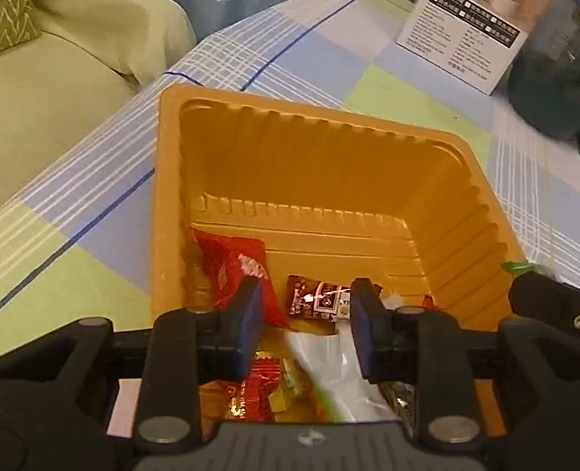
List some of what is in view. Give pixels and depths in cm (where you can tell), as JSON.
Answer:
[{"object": "white product box", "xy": [481, 0], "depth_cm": 47.5}, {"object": "orange plastic tray", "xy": [323, 119], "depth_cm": 29.5}, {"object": "red packet", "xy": [234, 269]}, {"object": "dark green jar", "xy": [567, 73], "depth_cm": 48.1}]

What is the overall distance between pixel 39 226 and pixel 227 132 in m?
0.125

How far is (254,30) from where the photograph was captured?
45.5cm

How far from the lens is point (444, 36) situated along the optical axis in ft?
1.706

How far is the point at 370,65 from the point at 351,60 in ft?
0.077

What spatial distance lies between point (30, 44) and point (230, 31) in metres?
0.619

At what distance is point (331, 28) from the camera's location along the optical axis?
51.1 centimetres

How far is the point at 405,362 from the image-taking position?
10.2 centimetres

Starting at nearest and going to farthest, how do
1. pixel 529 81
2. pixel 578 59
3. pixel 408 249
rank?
1. pixel 408 249
2. pixel 578 59
3. pixel 529 81

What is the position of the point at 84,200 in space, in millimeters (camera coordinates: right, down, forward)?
(-124, -19, 281)

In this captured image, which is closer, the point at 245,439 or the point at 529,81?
the point at 245,439

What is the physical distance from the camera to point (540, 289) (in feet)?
0.579

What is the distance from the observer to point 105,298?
0.817 ft

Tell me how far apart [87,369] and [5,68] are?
2.956ft

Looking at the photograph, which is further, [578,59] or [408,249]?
[578,59]

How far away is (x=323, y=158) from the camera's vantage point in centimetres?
31.2

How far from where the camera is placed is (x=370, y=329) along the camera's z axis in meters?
0.109

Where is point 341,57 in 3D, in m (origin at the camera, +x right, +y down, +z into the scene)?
(0.052, -0.181, 0.478)
